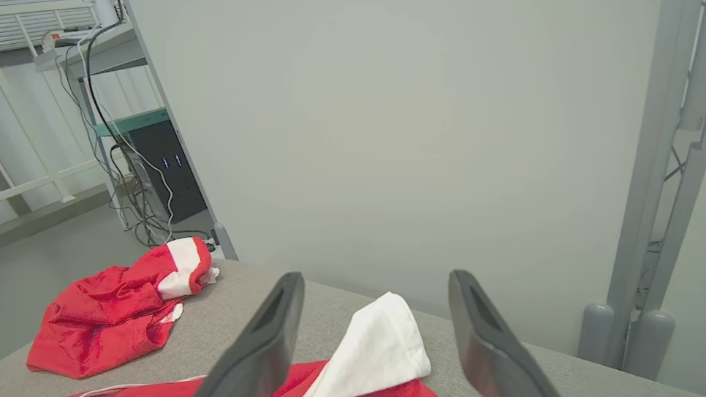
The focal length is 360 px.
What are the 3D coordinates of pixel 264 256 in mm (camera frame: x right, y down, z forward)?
(-236, 157, 966)

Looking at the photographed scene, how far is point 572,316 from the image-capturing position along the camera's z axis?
511 millimetres

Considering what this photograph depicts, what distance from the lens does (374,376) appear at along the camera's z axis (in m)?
0.243

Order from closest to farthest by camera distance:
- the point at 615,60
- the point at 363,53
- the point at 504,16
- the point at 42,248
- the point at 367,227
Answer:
the point at 615,60
the point at 504,16
the point at 363,53
the point at 367,227
the point at 42,248

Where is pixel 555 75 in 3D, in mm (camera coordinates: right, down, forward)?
(231, -140, 418)

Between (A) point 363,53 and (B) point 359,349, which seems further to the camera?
(A) point 363,53

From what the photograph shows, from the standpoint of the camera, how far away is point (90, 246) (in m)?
1.733

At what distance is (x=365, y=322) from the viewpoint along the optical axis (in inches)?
10.58

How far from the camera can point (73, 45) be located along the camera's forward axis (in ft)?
3.742

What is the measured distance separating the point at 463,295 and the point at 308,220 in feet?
2.347

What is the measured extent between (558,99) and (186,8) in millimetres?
667

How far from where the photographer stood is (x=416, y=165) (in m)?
0.574

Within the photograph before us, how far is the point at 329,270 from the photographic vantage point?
32.60 inches

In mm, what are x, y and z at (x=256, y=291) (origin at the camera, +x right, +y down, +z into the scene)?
(-124, 118, 454)

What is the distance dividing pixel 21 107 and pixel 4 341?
1190 mm

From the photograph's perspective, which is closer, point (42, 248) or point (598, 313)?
point (598, 313)

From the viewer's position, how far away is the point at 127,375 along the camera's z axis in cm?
33.6

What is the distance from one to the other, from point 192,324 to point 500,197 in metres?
0.433

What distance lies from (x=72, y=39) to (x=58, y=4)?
928 millimetres

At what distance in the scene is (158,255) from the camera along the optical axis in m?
0.517

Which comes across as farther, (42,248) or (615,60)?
(42,248)

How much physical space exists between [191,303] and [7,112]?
201.8 cm

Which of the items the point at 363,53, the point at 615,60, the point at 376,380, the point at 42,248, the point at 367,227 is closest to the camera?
the point at 376,380
